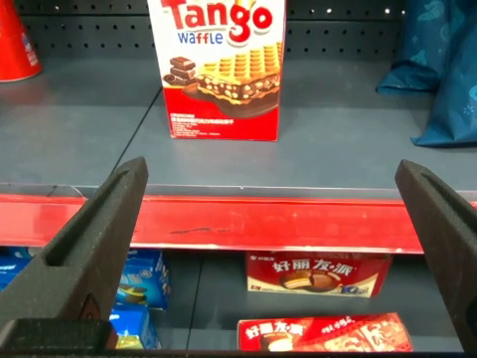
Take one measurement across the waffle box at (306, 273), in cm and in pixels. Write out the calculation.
Real size ≈ 26.6 cm
Endpoints: (247, 271), (386, 276)
Size in the image = √((386 - 247)² + (276 - 271)²) = 139 px
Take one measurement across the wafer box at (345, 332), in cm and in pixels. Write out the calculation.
Real size ≈ 26.2 cm
Endpoints: (238, 332), (406, 332)
Size in the image = 406 - 238 = 168 px
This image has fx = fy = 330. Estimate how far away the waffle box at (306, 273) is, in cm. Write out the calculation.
Distance = focal length × real size / size in the image = 330 × 26.6 / 139 = 63.2 cm
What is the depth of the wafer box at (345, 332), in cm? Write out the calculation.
Distance = focal length × real size / size in the image = 330 × 26.2 / 168 = 51.5 cm
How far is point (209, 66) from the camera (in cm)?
27.6
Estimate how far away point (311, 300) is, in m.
0.645
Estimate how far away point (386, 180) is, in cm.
26.4
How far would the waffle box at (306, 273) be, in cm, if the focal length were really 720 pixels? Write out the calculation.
Distance = focal length × real size / size in the image = 720 × 26.6 / 139 = 137.8 cm
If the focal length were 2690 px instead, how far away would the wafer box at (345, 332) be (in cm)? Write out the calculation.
Distance = focal length × real size / size in the image = 2690 × 26.2 / 168 = 419.5 cm
